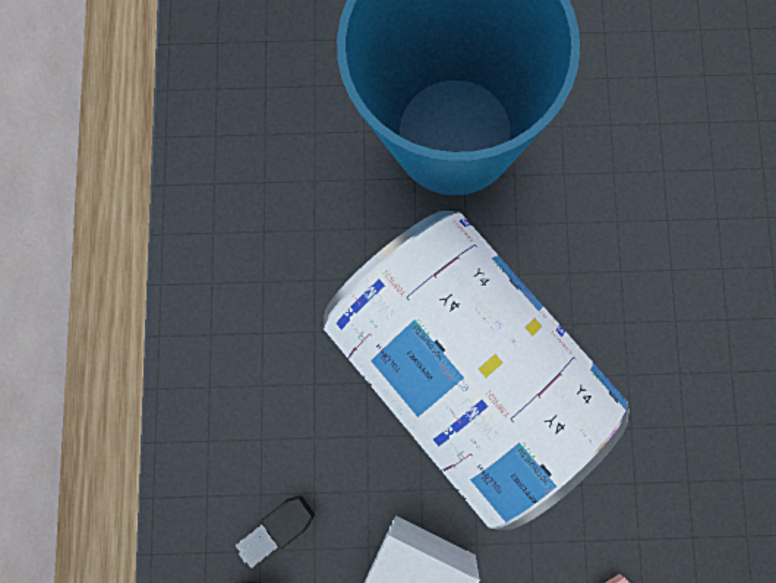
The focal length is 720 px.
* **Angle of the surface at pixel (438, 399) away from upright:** 59 deg
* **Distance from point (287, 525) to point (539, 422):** 12.8 centimeters
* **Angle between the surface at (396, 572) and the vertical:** 90 deg
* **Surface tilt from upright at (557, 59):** 7 deg
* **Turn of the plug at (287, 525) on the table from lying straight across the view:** 37 deg
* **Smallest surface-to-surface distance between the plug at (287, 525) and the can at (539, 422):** 6.1 centimeters
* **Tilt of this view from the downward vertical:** 8 deg
